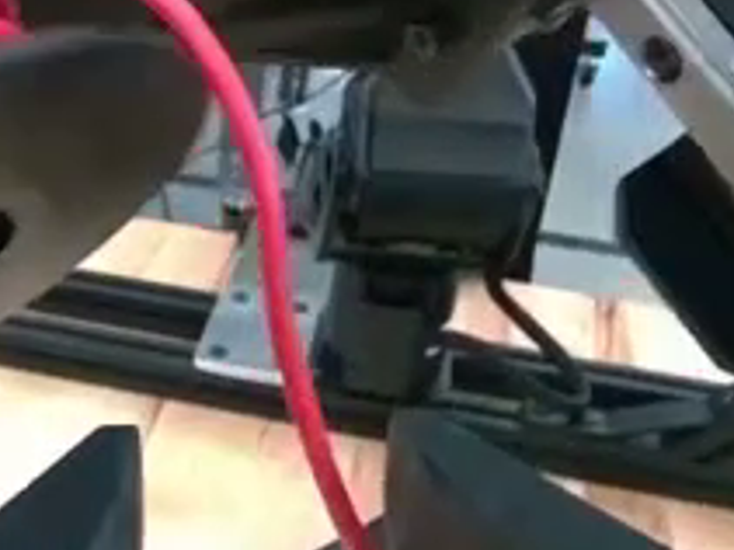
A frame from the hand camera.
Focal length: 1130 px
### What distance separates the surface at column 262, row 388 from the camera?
Approximately 51.7 centimetres.

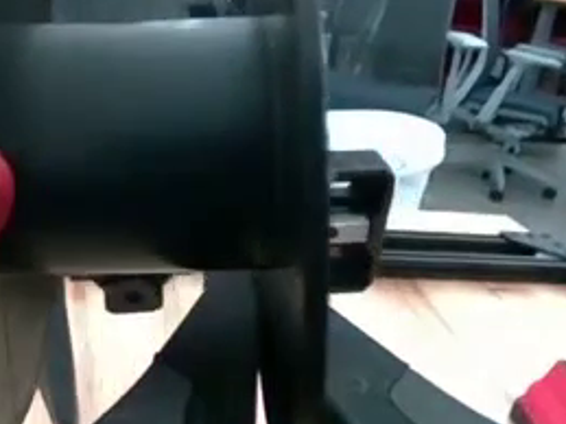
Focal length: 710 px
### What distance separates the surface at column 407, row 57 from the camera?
Approximately 307.8 centimetres.

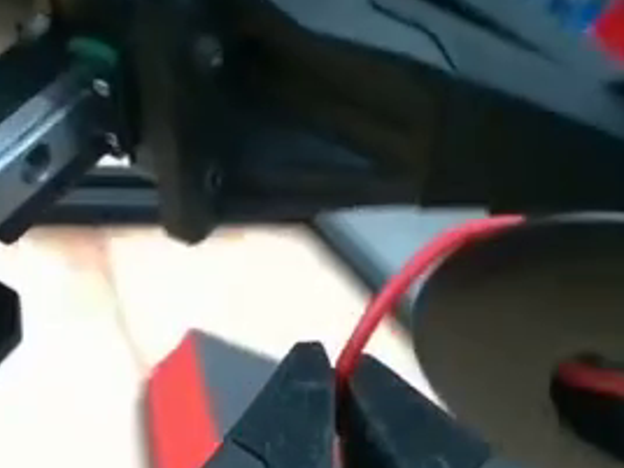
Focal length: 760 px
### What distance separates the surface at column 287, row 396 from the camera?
Approximately 8.6 centimetres.

